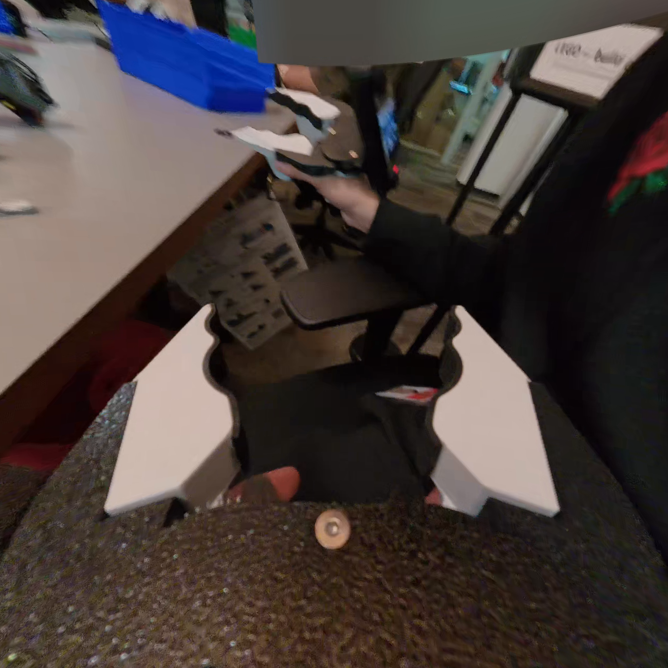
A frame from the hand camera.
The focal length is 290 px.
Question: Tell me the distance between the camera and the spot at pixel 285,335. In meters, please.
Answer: around 1.201 m

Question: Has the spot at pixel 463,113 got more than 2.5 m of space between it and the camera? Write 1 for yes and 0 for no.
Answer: 1

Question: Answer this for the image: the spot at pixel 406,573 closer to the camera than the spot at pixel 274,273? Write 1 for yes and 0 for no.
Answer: 1

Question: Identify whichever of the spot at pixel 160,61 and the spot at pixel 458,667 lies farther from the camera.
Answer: the spot at pixel 160,61

